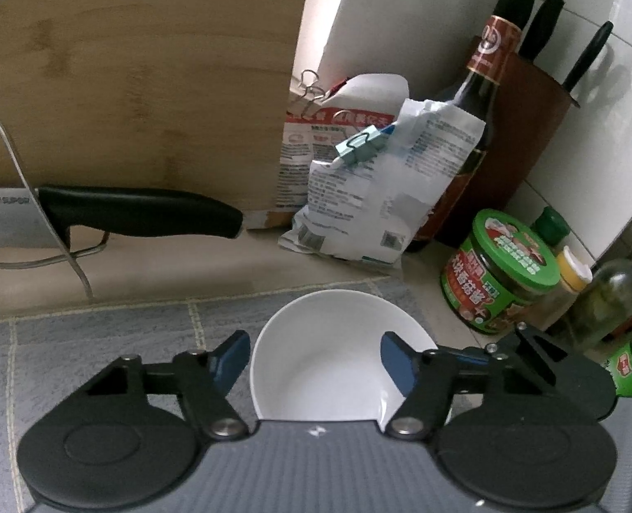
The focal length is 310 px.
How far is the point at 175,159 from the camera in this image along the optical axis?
0.536ft

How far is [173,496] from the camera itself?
3.4 centimetres

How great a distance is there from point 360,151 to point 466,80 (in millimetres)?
119

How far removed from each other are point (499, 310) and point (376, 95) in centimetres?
21.7

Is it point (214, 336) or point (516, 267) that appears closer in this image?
point (214, 336)

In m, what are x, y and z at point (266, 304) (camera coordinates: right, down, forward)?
(-0.035, 0.035, 0.216)

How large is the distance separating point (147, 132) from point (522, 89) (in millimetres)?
303

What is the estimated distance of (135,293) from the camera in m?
0.188

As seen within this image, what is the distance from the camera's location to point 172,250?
22.3 centimetres

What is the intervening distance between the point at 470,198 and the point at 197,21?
0.931 feet

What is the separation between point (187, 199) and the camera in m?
0.165

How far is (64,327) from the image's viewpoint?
0.151m

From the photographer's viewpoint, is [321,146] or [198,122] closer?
[198,122]

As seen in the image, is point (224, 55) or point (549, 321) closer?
point (224, 55)

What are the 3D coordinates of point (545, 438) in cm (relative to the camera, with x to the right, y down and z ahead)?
(4.8, 3.8, 4.1)

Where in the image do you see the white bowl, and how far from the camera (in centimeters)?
(320, 324), 17.7 centimeters

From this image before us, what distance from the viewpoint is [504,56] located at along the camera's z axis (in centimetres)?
17.2

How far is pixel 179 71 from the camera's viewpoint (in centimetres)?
13.9
